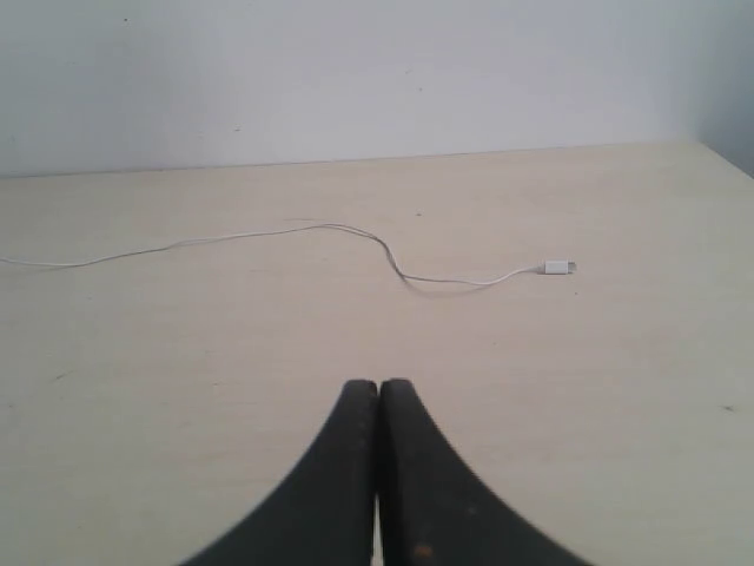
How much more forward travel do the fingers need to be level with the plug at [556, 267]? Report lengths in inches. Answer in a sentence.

Ignoring sideways offset, the plug at [556, 267] is ahead of the fingertips along the tool axis by 14 in.

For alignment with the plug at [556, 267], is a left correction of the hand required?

no

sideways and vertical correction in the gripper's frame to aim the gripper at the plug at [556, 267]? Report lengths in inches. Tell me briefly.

Go 6 in right and 4 in down.

